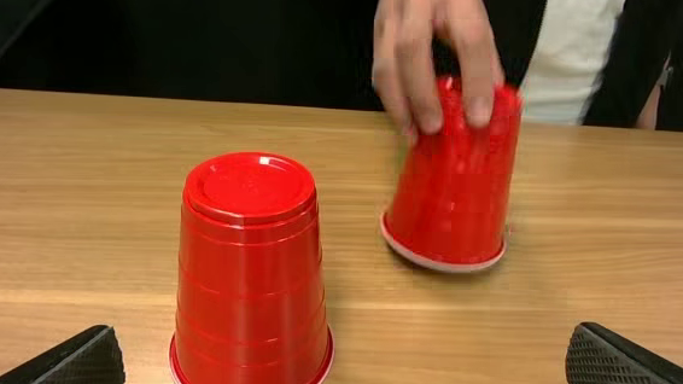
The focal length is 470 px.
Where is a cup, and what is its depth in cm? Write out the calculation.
Position in the image: (251, 349)
Edges: (179, 284), (322, 284)
Size in the image = 322 - 179 = 143 px
Physical size ~ 7.0 cm
Distance from the camera = focal length * physical size / size in the image = 470 * 7.0 / 143 = 23.0 cm
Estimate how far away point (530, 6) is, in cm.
60.5
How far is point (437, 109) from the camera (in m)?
0.295
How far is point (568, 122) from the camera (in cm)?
69.8
